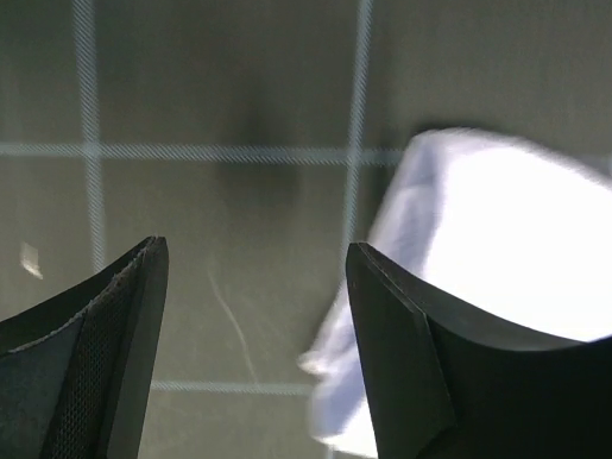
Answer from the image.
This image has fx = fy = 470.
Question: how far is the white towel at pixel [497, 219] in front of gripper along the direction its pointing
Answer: 0.029 m.

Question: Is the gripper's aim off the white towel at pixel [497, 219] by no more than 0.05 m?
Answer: Nope.

